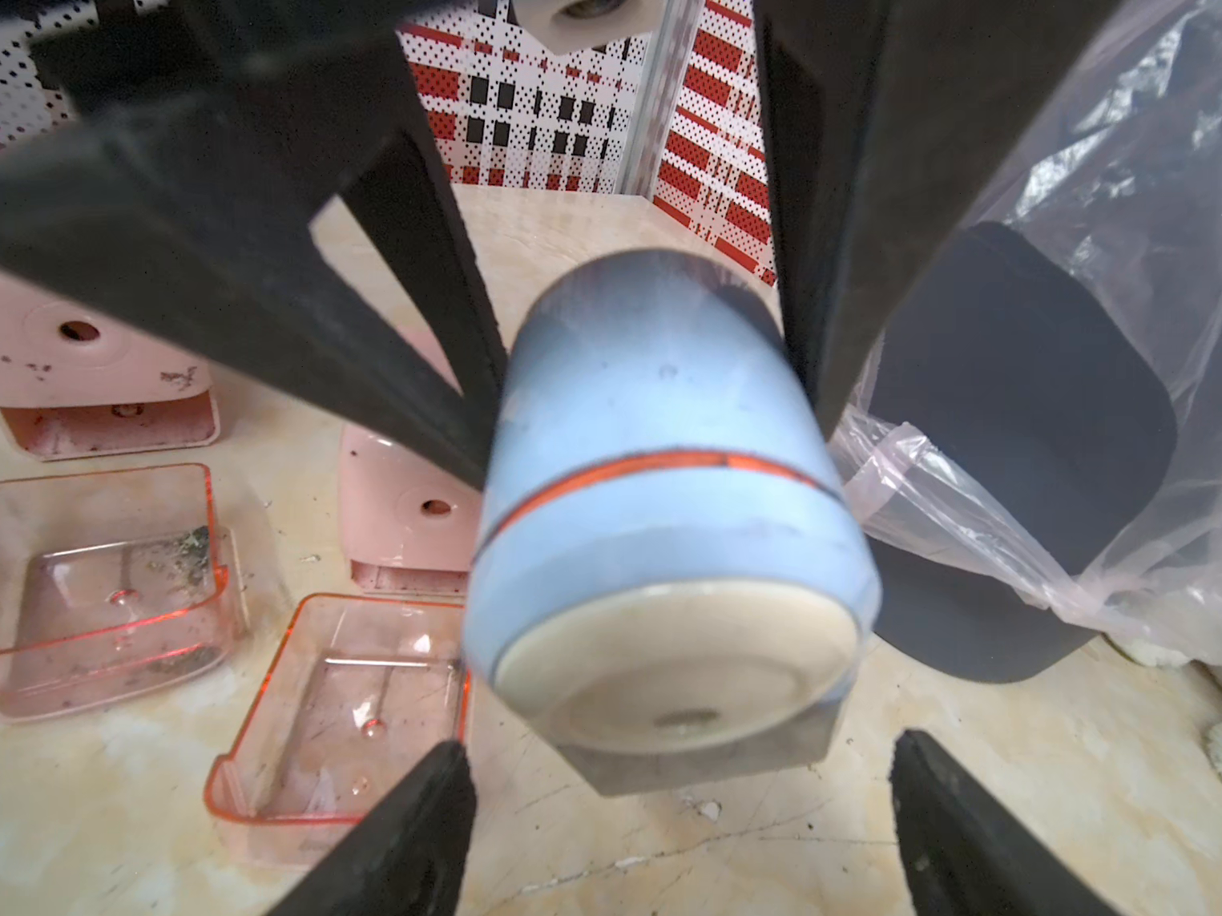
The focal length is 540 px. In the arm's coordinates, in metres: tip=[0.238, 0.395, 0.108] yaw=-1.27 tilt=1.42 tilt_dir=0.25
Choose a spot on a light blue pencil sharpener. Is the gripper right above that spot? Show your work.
Light blue pencil sharpener: pixel (674, 583)
Where the gripper would land: (680, 780)
Offset right in the picture ≈ -0.017 m
Offset up in the picture ≈ -0.008 m, ignoring height (the point only appears above the landing spot because of the viewpoint)
Picture right, in the arm's axes = (cos(yaw), sin(yaw)) = (cos(-1.27), sin(-1.27)) = (0.296, -0.955)
Picture up, in the arm's axes = (-sin(yaw), cos(yaw)) = (0.955, 0.296)
Move = offset right * picture right + offset up * picture up = -0.017 * (0.296, -0.955) + (-0.008) * (0.955, 0.296) = (-0.013, 0.014) m
Goal = tip + move = (0.238, 0.395) + (-0.013, 0.014) = (0.225, 0.409) m
Distance to move = sqrt((-0.013)^2 + 0.014^2) = 0.019 m
Lined up (within 0.02 m)? 0.019 < 0.02, so yes
